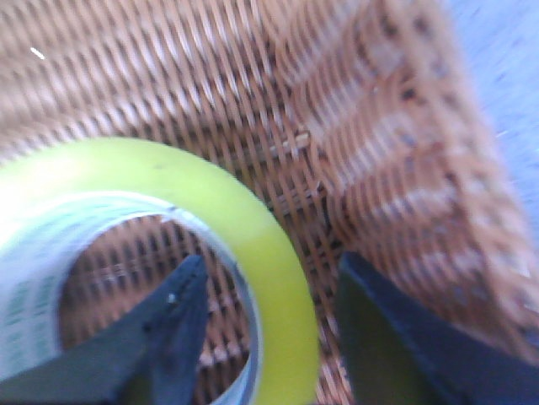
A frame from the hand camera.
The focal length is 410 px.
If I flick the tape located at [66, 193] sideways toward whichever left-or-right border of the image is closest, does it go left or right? Left.
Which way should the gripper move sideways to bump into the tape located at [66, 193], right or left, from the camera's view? Left.
